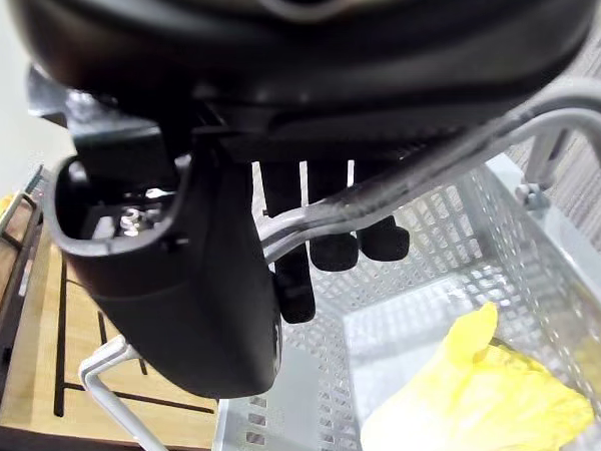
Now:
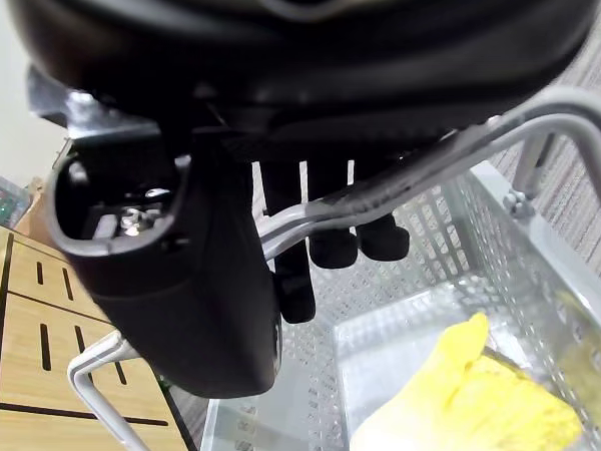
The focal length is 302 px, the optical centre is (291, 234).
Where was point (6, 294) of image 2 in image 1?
[66, 282]
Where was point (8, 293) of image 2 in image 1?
[68, 281]
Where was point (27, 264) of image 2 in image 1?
hidden
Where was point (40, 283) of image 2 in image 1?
hidden
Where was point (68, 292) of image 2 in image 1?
hidden
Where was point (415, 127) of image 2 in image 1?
on the gripper
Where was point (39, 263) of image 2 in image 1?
hidden
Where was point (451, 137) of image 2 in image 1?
on the gripper
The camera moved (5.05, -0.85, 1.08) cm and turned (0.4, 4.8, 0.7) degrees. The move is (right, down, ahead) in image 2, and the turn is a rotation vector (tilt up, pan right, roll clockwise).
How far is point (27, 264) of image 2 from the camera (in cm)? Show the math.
Same point in image 1: hidden, so can't triangulate
Depth ≈ 103.6 cm
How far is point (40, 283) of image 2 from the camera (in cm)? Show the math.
Same point in image 1: hidden, so can't triangulate
Depth ≈ 99.3 cm
